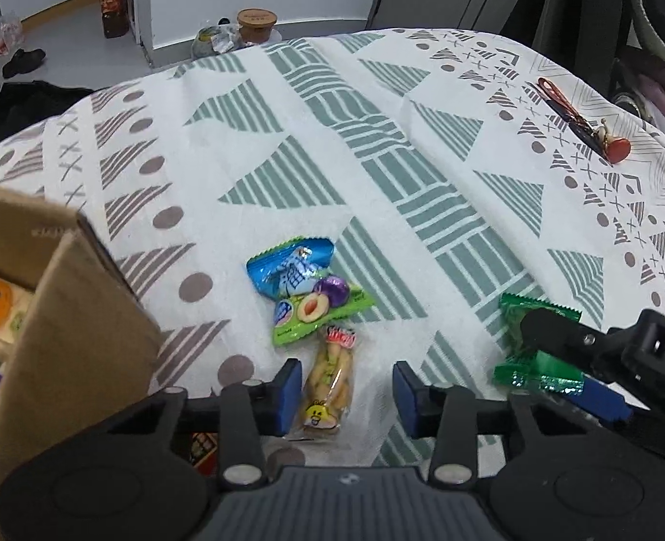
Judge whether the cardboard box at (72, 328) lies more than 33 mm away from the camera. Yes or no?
yes
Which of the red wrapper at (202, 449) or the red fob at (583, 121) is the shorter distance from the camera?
the red wrapper
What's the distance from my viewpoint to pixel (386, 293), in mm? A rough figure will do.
191 mm
